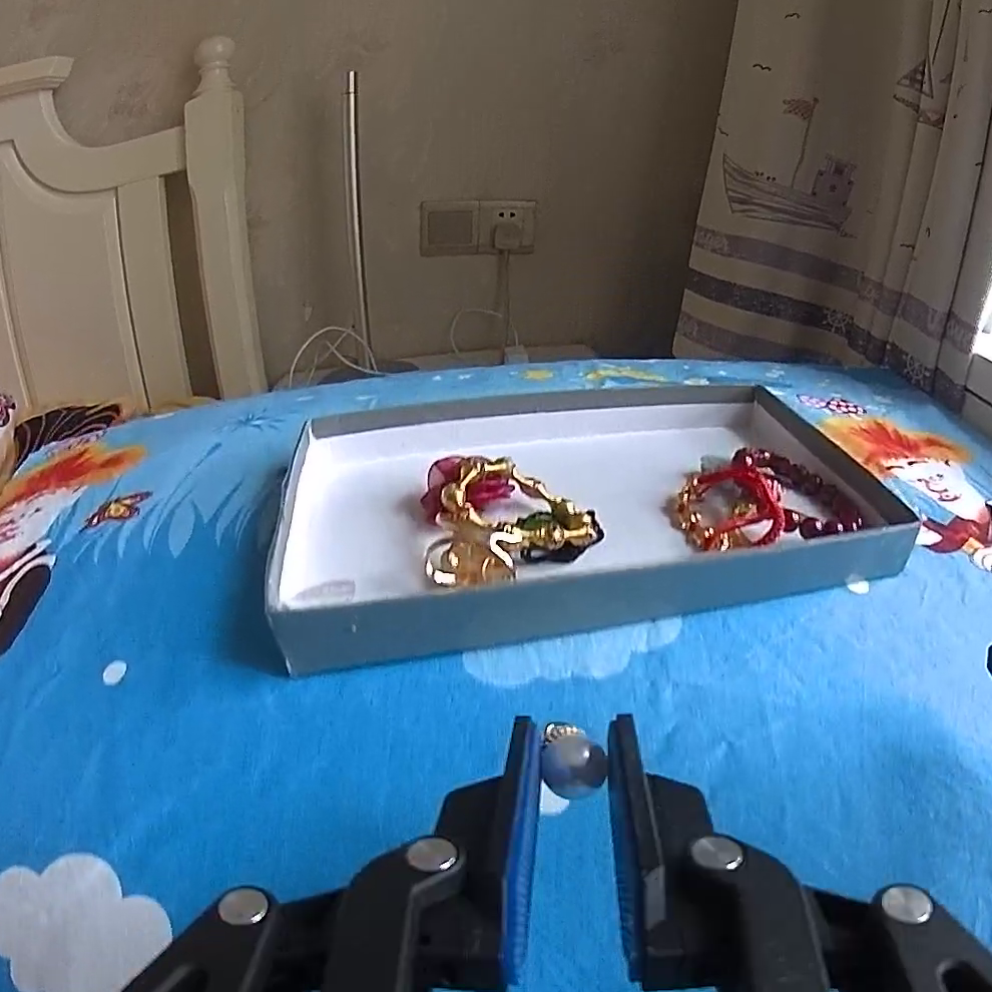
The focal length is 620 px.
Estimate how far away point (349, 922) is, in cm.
6.5
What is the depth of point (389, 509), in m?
0.305
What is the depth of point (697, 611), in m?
0.261
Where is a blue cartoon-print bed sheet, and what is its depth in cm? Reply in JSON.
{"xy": [276, 727], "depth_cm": 20.1}
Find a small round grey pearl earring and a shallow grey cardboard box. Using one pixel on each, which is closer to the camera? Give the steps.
Small round grey pearl earring: at (572, 764), depth ~ 12.0 cm
Shallow grey cardboard box: at (577, 617), depth ~ 24.0 cm
Comparison: 12.0 < 24.0
Closer: small round grey pearl earring
